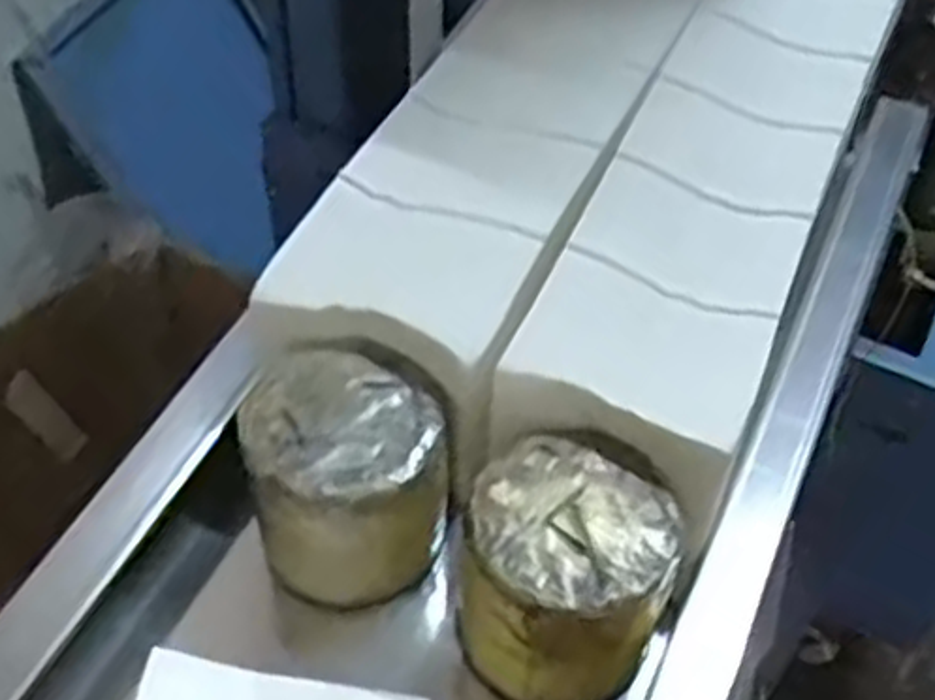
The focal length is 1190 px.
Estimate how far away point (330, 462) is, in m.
0.534
